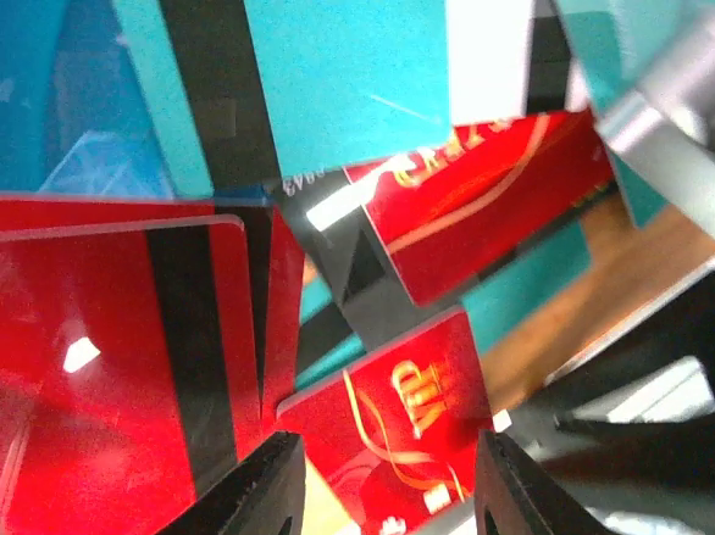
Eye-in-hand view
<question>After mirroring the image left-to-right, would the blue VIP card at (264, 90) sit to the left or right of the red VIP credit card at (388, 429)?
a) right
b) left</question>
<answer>a)</answer>
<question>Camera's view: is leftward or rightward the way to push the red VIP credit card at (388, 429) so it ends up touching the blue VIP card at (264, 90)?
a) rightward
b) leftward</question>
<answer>b)</answer>
